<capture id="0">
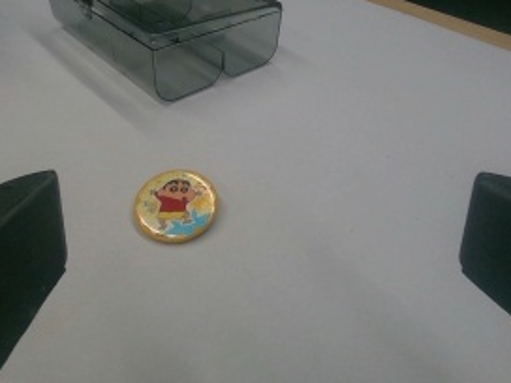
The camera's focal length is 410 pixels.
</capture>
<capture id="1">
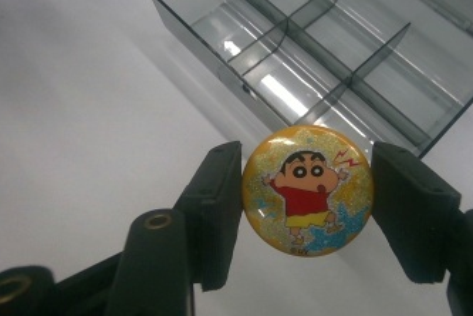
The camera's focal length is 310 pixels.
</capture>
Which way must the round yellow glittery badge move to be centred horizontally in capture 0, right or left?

Right.

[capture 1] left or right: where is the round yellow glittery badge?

Right.

